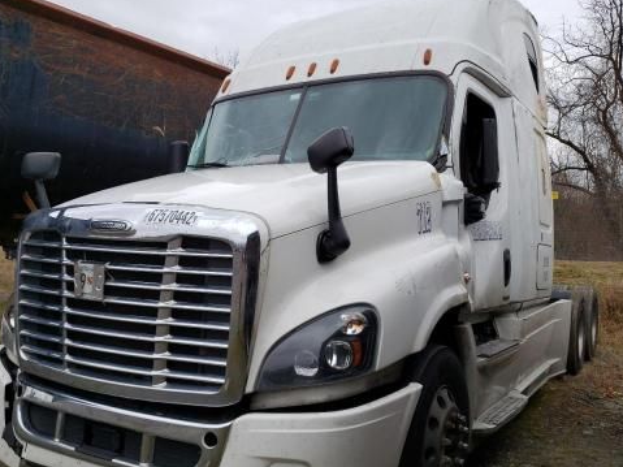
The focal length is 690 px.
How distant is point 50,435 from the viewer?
3037mm

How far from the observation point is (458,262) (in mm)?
3727

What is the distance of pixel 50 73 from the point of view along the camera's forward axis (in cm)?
830

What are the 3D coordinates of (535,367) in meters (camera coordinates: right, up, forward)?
(1.91, -1.15, 5.86)

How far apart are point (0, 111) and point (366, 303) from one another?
671cm

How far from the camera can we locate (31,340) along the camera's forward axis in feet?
10.6

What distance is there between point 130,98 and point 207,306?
714cm

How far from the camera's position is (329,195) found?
9.61 feet

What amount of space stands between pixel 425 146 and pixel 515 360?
199 centimetres

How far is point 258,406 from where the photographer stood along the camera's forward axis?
2.69 meters

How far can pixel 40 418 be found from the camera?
10.2 feet

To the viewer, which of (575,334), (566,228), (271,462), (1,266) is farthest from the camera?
(1,266)

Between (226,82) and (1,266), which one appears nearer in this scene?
(226,82)

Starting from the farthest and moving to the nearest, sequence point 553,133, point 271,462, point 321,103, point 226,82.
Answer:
point 553,133 > point 226,82 > point 321,103 > point 271,462

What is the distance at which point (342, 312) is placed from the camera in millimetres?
2734

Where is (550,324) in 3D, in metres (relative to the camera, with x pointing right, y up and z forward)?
(2.22, -0.85, 6.37)

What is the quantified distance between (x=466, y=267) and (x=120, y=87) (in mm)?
6509

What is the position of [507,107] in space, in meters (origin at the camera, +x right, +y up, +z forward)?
(1.44, 0.92, 5.10)

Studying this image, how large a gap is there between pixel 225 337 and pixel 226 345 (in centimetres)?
3

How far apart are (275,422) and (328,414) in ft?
0.68

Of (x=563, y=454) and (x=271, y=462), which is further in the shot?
(x=563, y=454)

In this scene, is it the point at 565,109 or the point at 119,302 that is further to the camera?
the point at 565,109

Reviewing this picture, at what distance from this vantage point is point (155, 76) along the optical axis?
9.46 metres
